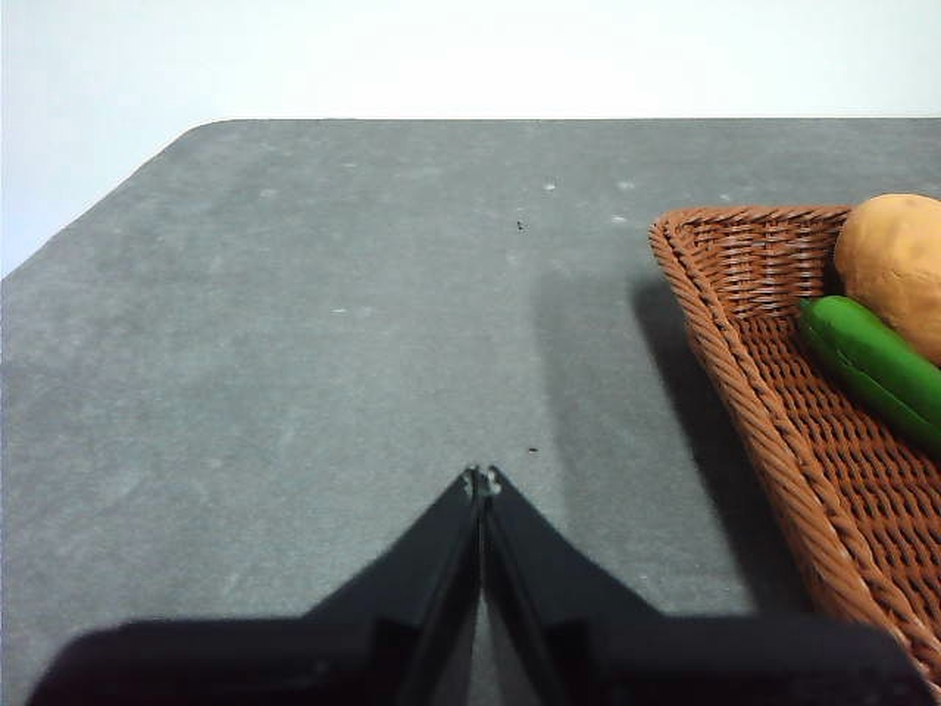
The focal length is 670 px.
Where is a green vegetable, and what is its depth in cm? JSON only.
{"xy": [877, 365], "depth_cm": 29.8}
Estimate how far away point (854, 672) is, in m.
0.052
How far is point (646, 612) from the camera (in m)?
0.078
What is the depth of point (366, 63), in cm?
69.6
